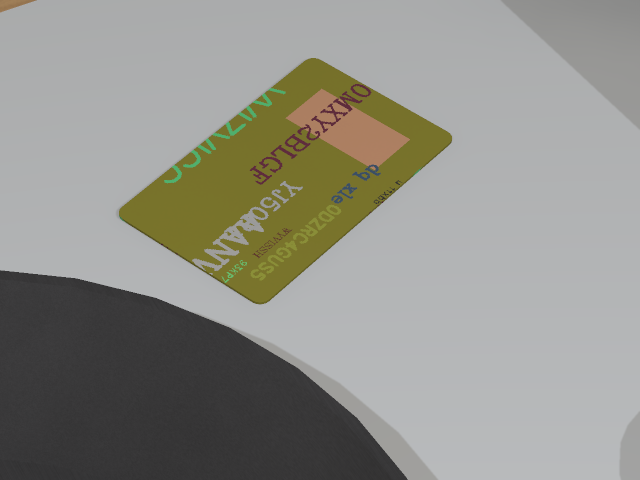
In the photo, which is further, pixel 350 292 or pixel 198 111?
pixel 198 111

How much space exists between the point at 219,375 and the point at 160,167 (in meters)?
0.117

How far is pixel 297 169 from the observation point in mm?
721

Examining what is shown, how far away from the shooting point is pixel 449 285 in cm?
69.1

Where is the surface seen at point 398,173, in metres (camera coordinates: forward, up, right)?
(0.720, 0.019, 0.022)

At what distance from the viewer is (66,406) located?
637 mm

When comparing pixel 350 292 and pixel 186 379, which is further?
pixel 350 292

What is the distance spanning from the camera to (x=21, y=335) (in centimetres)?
63.3

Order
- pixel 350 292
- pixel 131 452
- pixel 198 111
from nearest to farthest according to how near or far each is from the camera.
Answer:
pixel 131 452 < pixel 350 292 < pixel 198 111

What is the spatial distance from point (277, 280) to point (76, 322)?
0.078 m

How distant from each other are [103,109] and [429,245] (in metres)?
0.107

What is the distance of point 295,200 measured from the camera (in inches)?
28.04

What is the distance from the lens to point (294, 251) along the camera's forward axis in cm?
69.8

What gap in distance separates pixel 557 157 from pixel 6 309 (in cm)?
17.8

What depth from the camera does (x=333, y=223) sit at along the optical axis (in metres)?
0.706

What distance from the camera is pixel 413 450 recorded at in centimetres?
65.1

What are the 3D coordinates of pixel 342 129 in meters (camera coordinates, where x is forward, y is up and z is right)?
(0.732, 0.032, 0.006)
